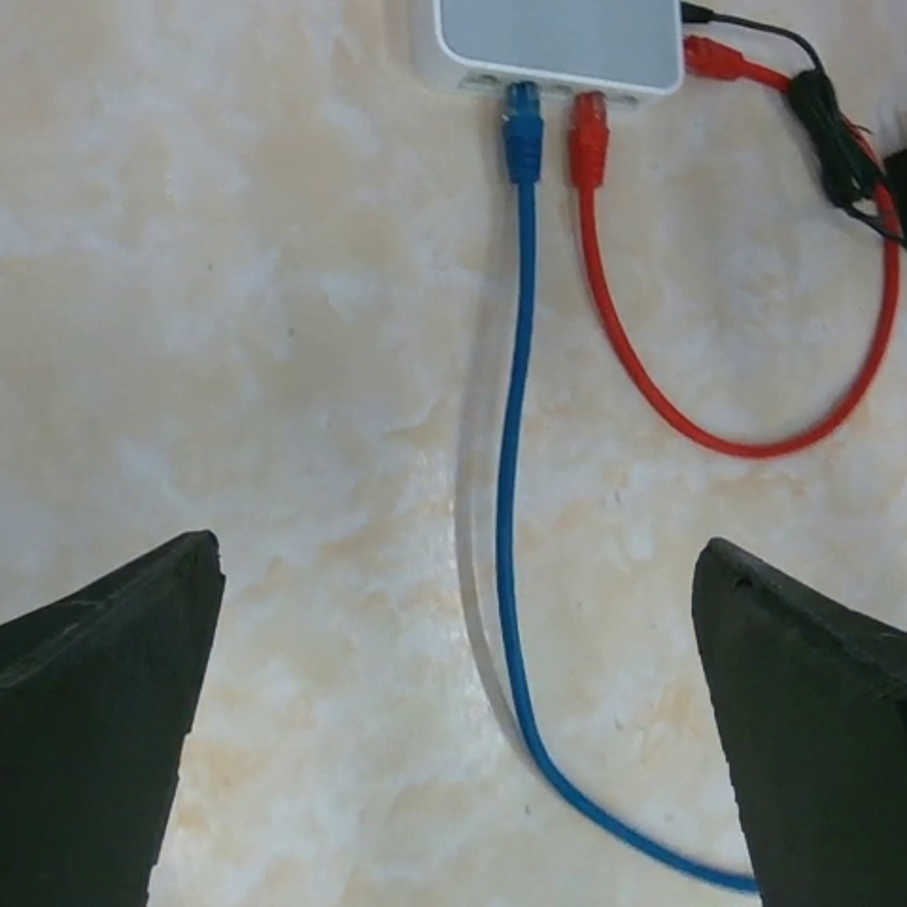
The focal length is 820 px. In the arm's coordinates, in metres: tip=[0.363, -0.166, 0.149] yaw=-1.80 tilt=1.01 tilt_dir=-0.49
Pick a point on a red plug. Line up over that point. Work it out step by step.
Red plug: pixel (586, 131)
Spot straight below the gripper: (295, 545)
Error right in the image ≈ 0.102 m
Error up in the image ≈ 0.153 m
Image right, in the arm's axes = (cos(yaw), sin(yaw)) = (cos(-1.80), sin(-1.80)) = (-0.227, -0.974)
Image up, in the arm's axes = (-sin(yaw), cos(yaw)) = (0.974, -0.227)
Move = error right × image right + error up × image up = 0.102 × (-0.227, -0.974) + 0.153 × (0.974, -0.227) = (0.126, -0.134) m
Target = tip + move = (0.363, -0.166) + (0.126, -0.134) = (0.489, -0.300) m
Length of the move = √(0.126² + (-0.134)²) = 0.184 m
Lined up before the move (within 0.02 m)? 0.184 ≥ 0.02, so no
